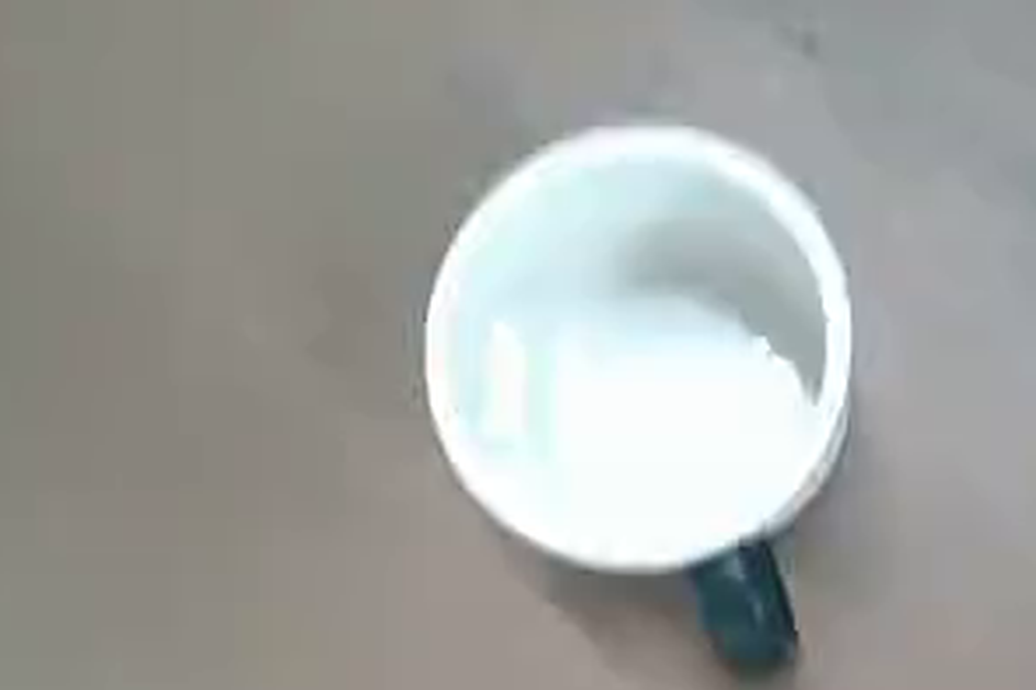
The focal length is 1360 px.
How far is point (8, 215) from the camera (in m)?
0.418
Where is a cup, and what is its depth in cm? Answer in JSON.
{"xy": [638, 316], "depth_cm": 38.1}
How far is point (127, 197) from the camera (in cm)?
41.2
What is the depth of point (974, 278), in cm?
37.0
